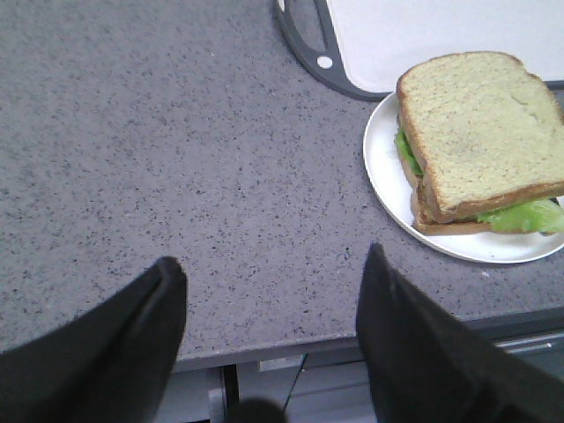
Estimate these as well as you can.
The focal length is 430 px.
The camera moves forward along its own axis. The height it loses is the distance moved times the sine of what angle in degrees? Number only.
61

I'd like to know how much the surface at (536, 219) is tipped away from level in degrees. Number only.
22

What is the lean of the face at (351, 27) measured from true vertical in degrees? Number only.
89

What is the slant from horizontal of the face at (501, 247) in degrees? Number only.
1

